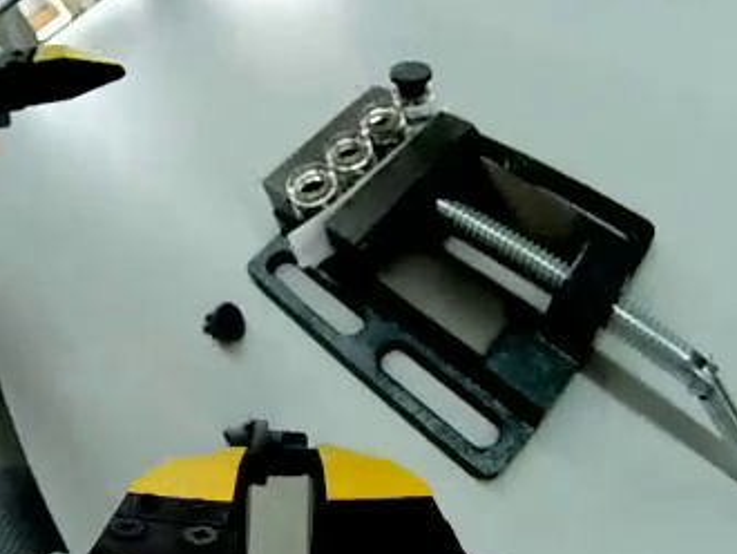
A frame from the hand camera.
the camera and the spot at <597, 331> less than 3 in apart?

no

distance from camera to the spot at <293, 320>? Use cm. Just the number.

21.7

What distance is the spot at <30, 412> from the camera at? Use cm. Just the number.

21.0

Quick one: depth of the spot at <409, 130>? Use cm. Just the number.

20.2

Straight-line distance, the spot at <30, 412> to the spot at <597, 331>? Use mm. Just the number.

277

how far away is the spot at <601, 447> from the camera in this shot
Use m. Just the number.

0.162

